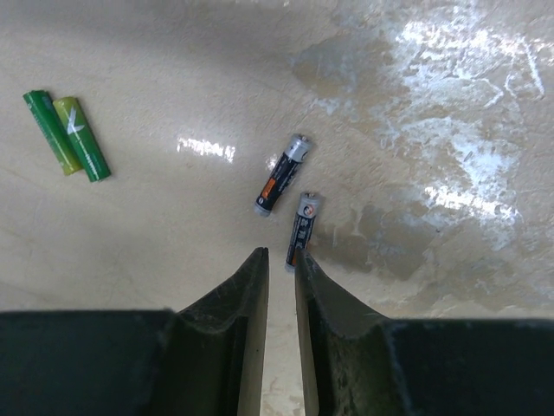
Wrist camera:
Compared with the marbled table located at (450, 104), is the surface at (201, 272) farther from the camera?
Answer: yep
